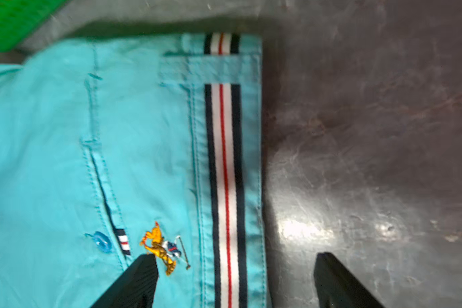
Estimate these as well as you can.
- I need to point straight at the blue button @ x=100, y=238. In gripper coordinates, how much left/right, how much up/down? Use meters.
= left 0.101, down 0.050
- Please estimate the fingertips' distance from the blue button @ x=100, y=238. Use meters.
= 0.126
